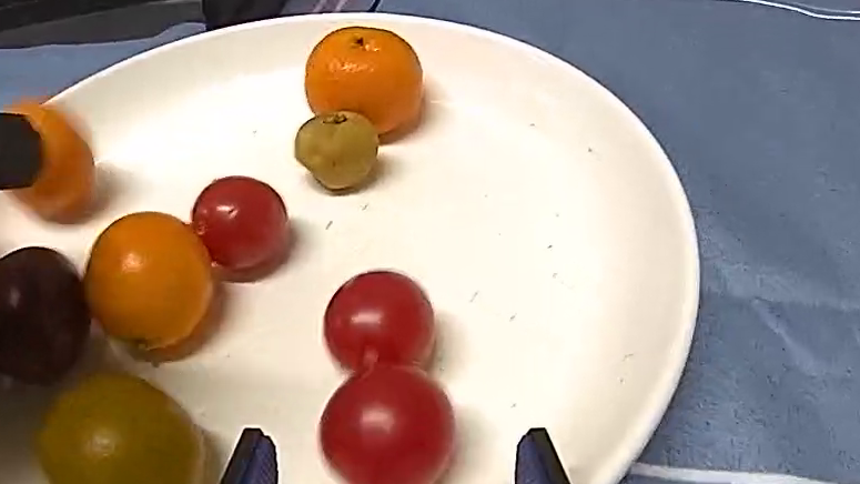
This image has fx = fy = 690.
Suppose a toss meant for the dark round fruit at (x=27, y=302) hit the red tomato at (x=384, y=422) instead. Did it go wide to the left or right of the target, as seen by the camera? right
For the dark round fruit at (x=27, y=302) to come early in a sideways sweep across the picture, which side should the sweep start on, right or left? left
